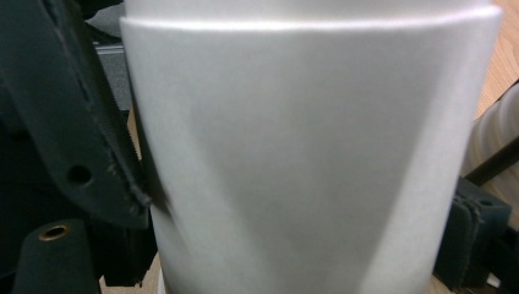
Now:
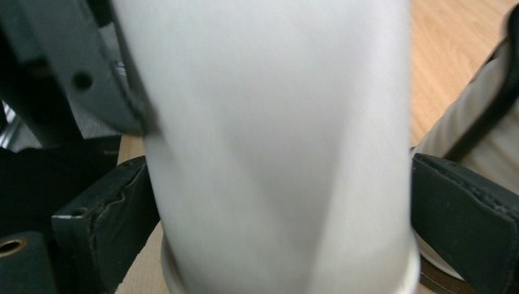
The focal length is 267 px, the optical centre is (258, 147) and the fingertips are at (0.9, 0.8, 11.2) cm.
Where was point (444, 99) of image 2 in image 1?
[488, 98]
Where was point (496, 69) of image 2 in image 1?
out of view
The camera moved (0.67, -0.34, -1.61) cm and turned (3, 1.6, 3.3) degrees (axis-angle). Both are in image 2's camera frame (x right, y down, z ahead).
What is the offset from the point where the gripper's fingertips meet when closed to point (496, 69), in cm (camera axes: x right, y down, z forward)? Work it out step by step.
In image 1: out of view, so can't triangulate
Depth by eye: about 10.4 cm
Right of the camera = (x - centre x) * depth / focal length = (496 - 258) * 10.4 / 267 = 9.3 cm
Down from the camera = (y - centre y) * depth / focal length = (69 - 147) * 10.4 / 267 = -3.0 cm
From the fingertips = (right, down, depth) - fingertips = (9.3, -3.0, 10.4) - (0.9, 0.8, 11.2) = (8.4, -3.8, -0.8) cm
Between the fingers? no
